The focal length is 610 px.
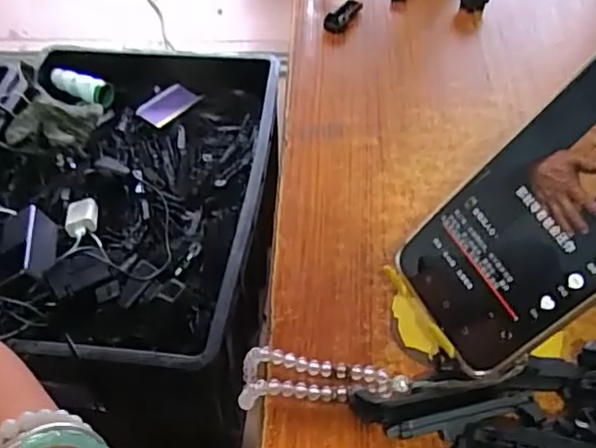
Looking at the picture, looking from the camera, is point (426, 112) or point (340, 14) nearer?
point (426, 112)

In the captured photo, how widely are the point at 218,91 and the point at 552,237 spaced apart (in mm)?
844

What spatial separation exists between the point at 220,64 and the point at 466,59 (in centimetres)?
59.8

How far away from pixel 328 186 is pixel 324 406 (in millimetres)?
162

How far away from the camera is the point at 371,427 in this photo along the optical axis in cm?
29.3

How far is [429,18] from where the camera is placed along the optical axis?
56.3cm

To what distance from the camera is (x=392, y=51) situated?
0.539 meters

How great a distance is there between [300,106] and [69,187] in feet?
1.741

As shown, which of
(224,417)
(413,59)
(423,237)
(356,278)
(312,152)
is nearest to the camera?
(423,237)

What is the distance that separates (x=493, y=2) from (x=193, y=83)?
603 mm

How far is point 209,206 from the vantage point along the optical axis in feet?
2.866

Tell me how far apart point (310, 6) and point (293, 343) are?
0.381 metres

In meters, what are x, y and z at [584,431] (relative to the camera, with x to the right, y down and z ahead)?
(0.131, 0.095, 0.271)

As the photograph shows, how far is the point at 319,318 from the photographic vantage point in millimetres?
339

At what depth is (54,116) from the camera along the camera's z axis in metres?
0.947

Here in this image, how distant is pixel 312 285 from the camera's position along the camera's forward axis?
0.355 m

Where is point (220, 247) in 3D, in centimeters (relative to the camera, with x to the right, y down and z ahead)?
(-10.3, 3.2, 80.7)

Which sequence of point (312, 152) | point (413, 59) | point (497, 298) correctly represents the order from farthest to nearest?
point (413, 59), point (312, 152), point (497, 298)

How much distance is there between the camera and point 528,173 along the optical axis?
27.7 cm

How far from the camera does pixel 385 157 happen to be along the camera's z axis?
437mm

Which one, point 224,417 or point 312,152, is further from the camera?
point 224,417

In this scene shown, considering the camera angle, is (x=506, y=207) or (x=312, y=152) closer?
(x=506, y=207)

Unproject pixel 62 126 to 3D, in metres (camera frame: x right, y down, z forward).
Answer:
(-0.365, -0.148, 0.951)
